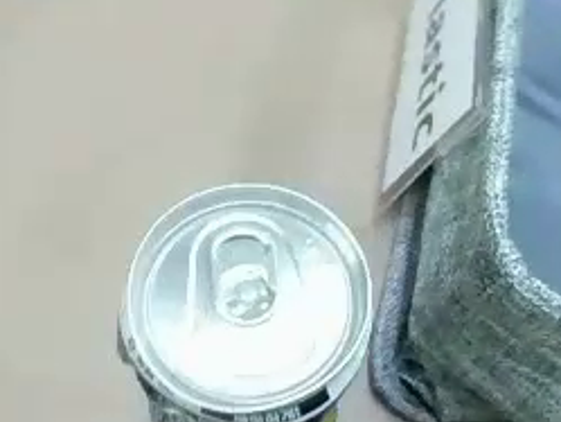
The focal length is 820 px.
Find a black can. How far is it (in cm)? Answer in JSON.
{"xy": [244, 335], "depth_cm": 17.3}
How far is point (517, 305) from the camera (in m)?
0.202
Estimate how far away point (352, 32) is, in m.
0.380
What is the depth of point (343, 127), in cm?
35.3
